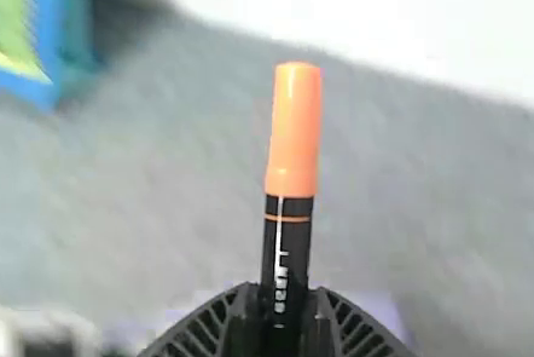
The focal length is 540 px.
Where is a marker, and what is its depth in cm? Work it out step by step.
Position in the image: (290, 165)
Endpoints: (261, 281), (307, 285)
Size in pixels = sqrt((307 - 261)^2 + (285 - 281)^2) = 46 px
True size: about 1.1 cm
Distance = focal length * true size / size in pixels = 540 * 1.1 / 46 = 12.9 cm
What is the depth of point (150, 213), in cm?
49.3
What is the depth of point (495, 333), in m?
0.383
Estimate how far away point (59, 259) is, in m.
0.478
